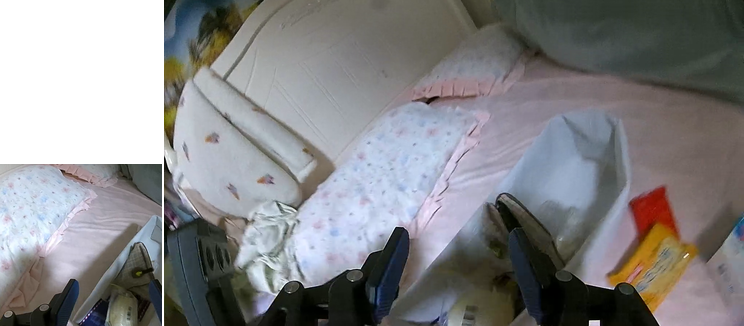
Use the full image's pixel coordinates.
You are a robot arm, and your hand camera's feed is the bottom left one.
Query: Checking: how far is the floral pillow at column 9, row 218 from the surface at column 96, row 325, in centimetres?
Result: Around 33.0 centimeters.
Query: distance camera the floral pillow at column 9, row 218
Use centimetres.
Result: The camera is 32.3 centimeters from the floral pillow at column 9, row 218.
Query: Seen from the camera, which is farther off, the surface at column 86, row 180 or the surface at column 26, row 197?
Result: The surface at column 86, row 180 is further away.
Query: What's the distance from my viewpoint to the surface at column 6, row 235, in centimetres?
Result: The depth is 29.4 centimeters.
